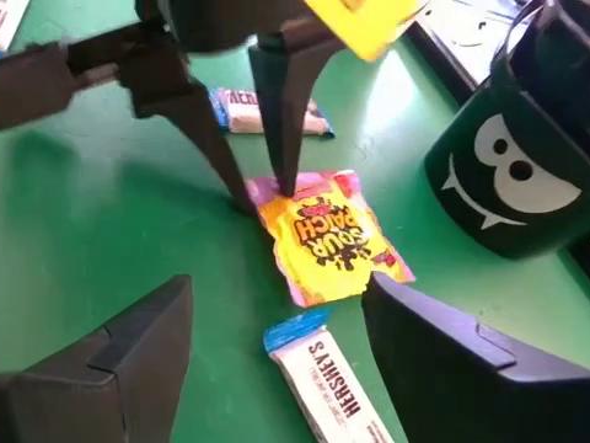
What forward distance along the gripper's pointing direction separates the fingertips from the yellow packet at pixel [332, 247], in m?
about 0.082 m
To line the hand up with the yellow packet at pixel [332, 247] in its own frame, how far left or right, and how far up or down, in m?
right by 0.032 m, then down by 0.025 m
